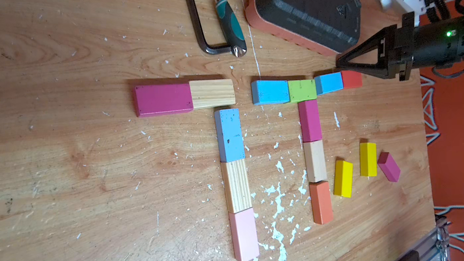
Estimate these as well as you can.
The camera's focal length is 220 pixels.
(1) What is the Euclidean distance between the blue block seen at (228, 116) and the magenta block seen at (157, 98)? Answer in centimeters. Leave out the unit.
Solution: 8.8
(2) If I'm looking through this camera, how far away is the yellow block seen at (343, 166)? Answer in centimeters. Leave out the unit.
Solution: 38.3
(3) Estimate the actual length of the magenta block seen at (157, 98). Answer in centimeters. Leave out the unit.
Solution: 6.1
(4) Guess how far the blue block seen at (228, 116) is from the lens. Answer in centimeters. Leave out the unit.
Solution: 27.3
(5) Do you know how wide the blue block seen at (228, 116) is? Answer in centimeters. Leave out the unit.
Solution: 3.2
